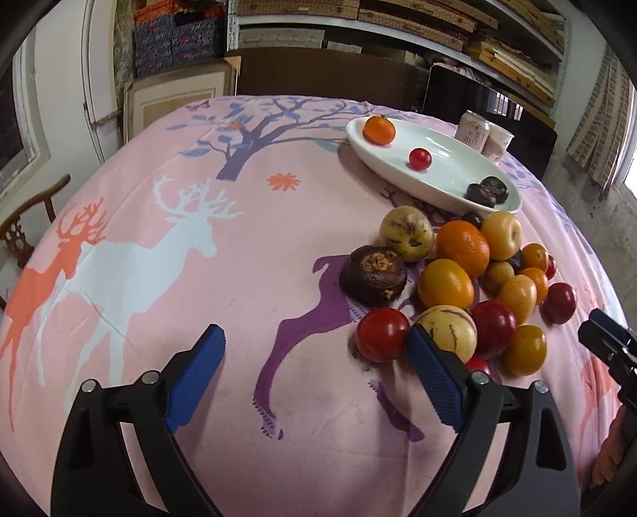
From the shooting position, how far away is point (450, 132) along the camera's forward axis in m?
0.48

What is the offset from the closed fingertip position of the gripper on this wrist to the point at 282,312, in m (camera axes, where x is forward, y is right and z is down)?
(0.014, -0.019, -0.004)

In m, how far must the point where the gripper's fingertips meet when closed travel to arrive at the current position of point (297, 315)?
0.02

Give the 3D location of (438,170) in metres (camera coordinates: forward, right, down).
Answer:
(0.295, 0.173, -0.128)

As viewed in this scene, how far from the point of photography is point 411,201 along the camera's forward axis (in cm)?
23.9

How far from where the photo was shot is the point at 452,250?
15.4 centimetres

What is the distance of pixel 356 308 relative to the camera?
152 mm

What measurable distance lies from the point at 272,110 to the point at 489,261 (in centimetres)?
42.9

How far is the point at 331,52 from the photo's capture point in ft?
2.60

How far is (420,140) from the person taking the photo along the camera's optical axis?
350mm

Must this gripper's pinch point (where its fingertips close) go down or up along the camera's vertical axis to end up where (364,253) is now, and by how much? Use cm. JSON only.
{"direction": "up", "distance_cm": 4.0}

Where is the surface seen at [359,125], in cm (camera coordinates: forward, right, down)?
(30.9, 6.4, -19.7)

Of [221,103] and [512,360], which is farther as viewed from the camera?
[221,103]

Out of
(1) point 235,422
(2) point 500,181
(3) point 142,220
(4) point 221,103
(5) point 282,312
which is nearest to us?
(1) point 235,422

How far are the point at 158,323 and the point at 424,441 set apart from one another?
16.9cm

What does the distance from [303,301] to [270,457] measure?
0.312 ft

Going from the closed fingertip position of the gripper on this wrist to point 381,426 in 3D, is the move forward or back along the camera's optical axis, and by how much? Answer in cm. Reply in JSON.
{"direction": "back", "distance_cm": 2.6}

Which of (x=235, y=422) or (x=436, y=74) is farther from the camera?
(x=436, y=74)

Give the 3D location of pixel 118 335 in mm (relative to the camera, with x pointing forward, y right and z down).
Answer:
(110, -121, 45)

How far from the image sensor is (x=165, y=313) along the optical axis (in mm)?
129

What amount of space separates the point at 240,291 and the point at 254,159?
17.9 centimetres

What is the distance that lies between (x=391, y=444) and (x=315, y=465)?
0.04 m

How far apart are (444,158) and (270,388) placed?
1.314ft

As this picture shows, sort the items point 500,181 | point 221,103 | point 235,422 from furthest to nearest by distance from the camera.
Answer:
1. point 221,103
2. point 500,181
3. point 235,422

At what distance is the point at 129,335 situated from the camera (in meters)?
0.11

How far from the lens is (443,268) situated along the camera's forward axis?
0.14m

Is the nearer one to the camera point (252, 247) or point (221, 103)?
point (252, 247)
